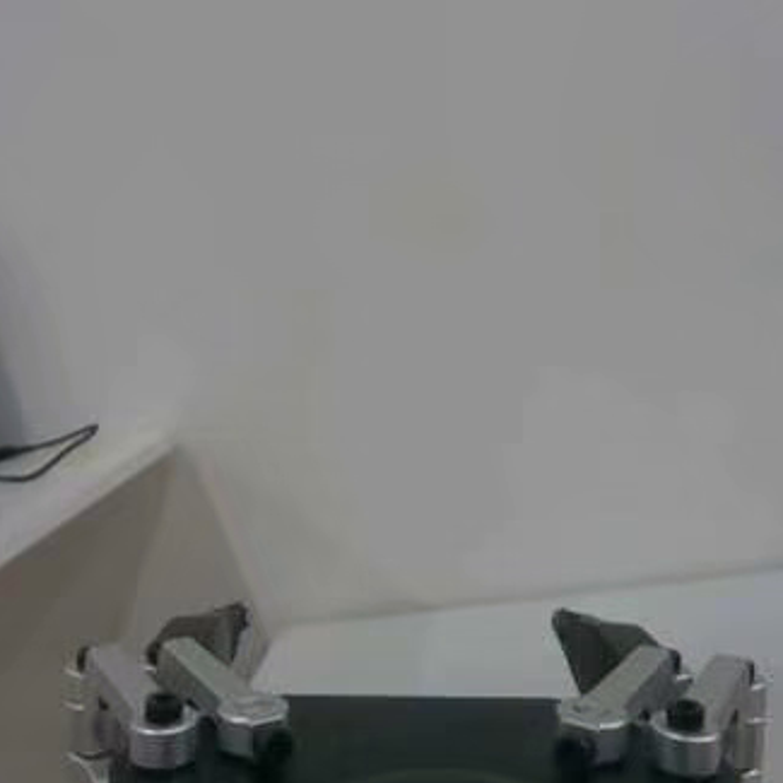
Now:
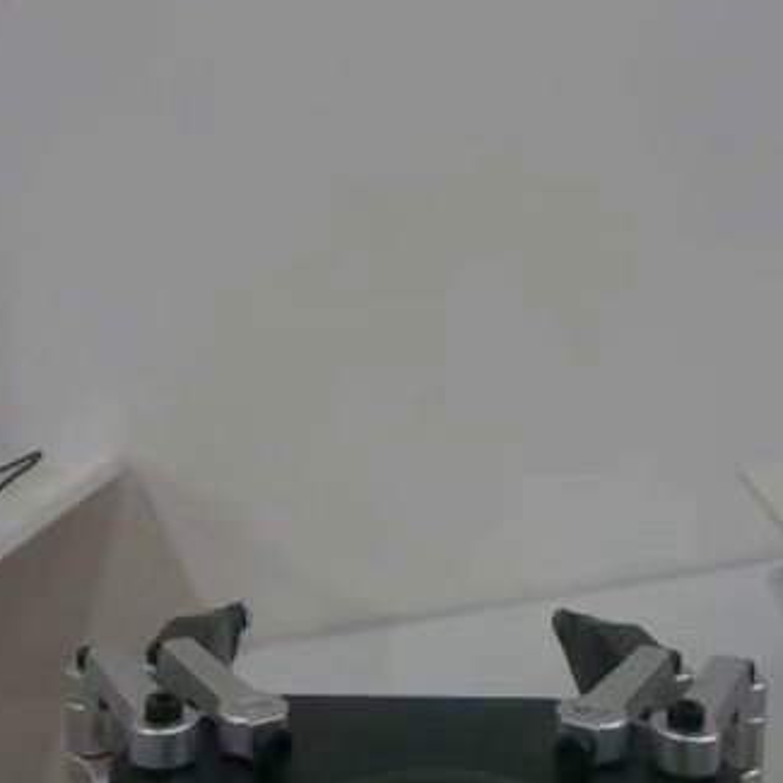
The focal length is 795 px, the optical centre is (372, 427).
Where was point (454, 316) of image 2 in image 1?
[505, 307]
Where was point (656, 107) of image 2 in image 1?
[720, 103]
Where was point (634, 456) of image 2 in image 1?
[681, 453]
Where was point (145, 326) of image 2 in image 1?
[201, 306]
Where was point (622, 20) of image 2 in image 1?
[689, 14]
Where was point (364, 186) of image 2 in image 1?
[422, 175]
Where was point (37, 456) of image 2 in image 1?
[93, 429]
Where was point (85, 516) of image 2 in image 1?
[136, 490]
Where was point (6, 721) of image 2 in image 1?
[52, 684]
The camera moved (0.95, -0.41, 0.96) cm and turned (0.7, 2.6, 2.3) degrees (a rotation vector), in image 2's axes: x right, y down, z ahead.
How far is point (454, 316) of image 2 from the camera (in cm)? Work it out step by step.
Match in image 1: (505, 307)
Lens distortion: small
With the camera's turn undone = (505, 307) rotated by (-0.7, -2.6, -2.3) degrees = (463, 313)
Disparity in x = 463 − 454 = 9 px, too small to triangulate
Depth ≈ 65.8 cm
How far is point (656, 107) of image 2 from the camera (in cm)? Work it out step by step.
Match in image 1: (720, 103)
Lens distortion: small
With the camera's turn undone = (720, 103) rotated by (-0.7, -2.6, -2.3) degrees = (664, 107)
Disparity in x = 664 − 656 = 8 px, too small to triangulate
Depth ≈ 60.9 cm
